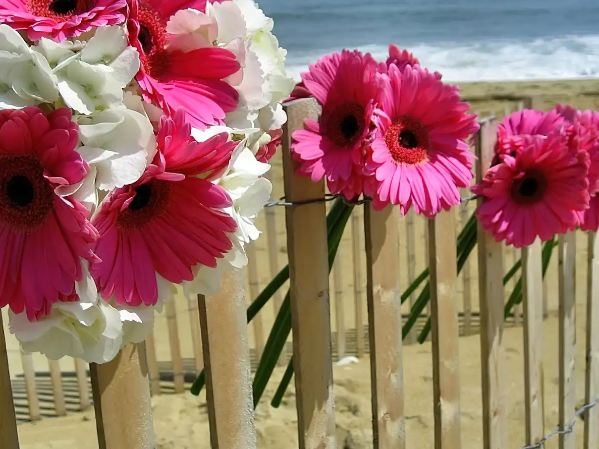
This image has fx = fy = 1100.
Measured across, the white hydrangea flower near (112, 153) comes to 0.052 meters.
